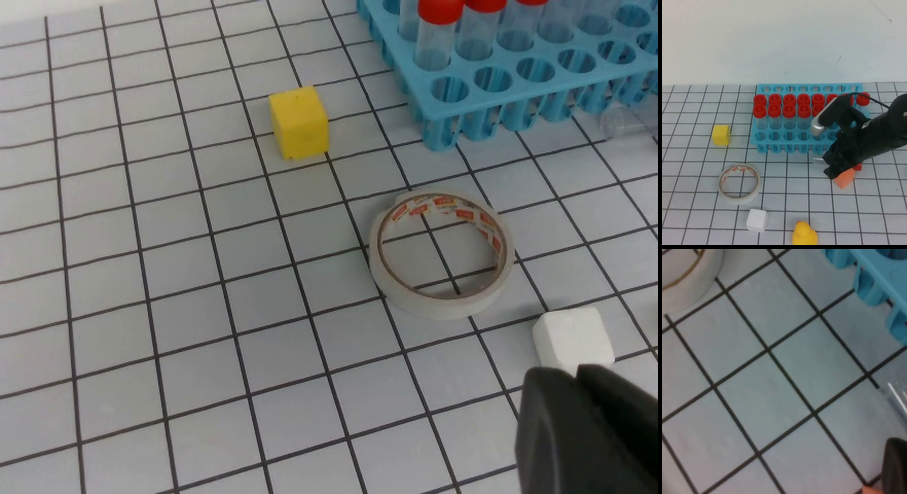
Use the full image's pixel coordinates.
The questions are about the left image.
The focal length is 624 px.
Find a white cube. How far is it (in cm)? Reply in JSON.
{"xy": [573, 335], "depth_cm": 37.4}
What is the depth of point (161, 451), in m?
0.35
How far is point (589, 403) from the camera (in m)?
0.10
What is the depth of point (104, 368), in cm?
38.2
